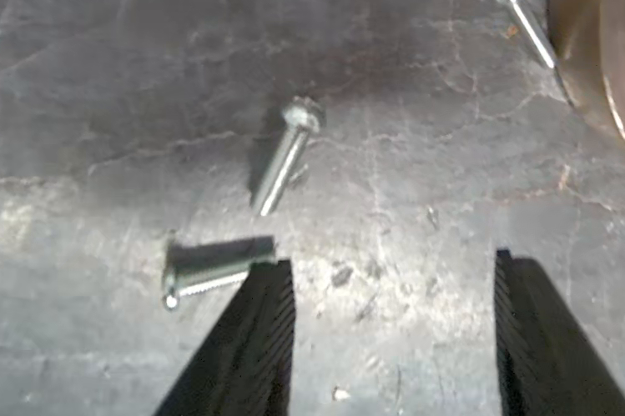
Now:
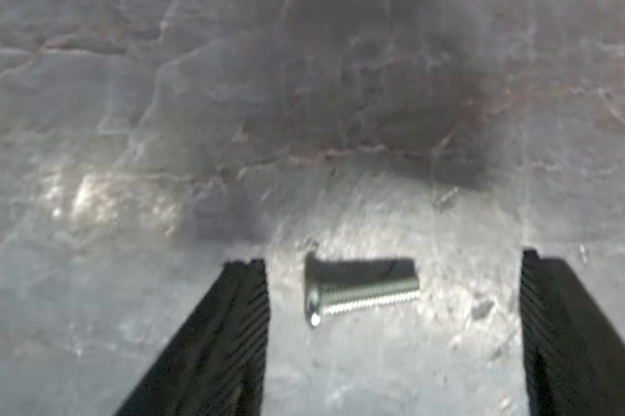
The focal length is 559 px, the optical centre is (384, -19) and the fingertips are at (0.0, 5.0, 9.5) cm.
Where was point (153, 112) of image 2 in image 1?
out of view
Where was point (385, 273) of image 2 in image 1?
[244, 251]
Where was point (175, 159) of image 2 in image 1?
[21, 162]
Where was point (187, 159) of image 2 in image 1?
[33, 161]
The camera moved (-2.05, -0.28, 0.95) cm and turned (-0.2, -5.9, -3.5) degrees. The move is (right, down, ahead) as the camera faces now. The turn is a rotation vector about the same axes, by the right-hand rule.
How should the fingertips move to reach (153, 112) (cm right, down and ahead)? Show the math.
Same point in image 1: out of view, so can't triangulate
Depth by eye ≈ 9.9 cm
Right of the camera = (x − centre x) × depth / focal length = (153 − 384) × 9.9 / 559 = -4.1 cm
Down from the camera = (y − centre y) × depth / focal length = (112 − (-19)) × 9.9 / 559 = 2.3 cm
From the fingertips = (right, down, depth) − fingertips = (-4.1, 2.3, 9.9) − (0.0, 5.0, 9.5) = (-4.1, -2.7, 0.4) cm
Between the fingers? no
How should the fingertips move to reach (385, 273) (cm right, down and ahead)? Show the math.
Same point in image 1: (244, 251)
Lens distortion: small
Without the rotation = (244, 251) rotated by (0.2, 5.9, 3.5) degrees = (288, 236)
Disparity in x = 288 − 385 = -97 px
Pixels from centre = 288 − 384 = -96 px
Depth = (focal length × move right − pixels from centre × move ahead) / disparity = (559 × (-2.05) − (-96) × 0.95) / (-97) = (-1145.95 − (-91.2)) / (-97) = -1054.75 / (-97) = 10.9 cm
Right of the camera ≈ 0.0 cm
Down from the camera ≈ 5.3 cm
From the fingertips = (right, down, depth) − fingertips = (0.0, 5.3, 10.9) − (0.0, 5.0, 9.5) = (0.0, 0.3, 1.4) cm
Between the fingers? maybe
